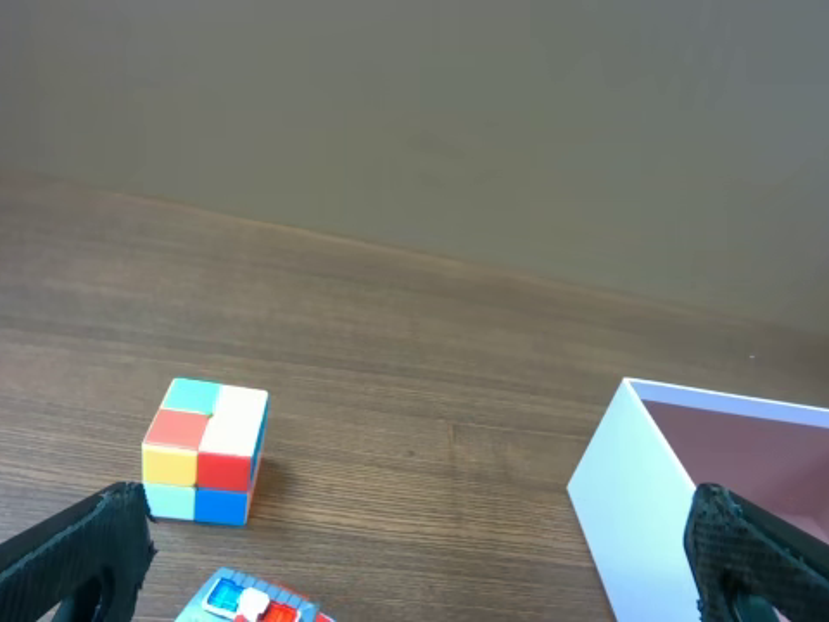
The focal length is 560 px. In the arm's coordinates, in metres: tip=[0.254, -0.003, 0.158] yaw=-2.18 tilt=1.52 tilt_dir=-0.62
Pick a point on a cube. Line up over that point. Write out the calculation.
Cube: at (206, 432)
Spot straight below the gripper: below the picture
Gap right in the picture ≈ -0.073 m
Gap up in the picture ≈ 0.134 m
Picture right, in the arm's axes = (cos(yaw), sin(yaw)) = (cos(-2.18), sin(-2.18)) = (-0.572, -0.820)
Picture up, in the arm's axes = (-sin(yaw), cos(yaw)) = (0.820, -0.572)
Move = gap right × picture right + gap up × picture up = -0.073 × (-0.572, -0.820) + 0.134 × (0.820, -0.572) = (0.152, -0.017) m
New position = tip + move = (0.254, -0.003) + (0.152, -0.017) = (0.406, -0.020) m
Length of the move = √(0.152² + (-0.017)²) = 0.153 m
Lined up before moving (within 0.02 m)? 0.153 ≥ 0.02, so no
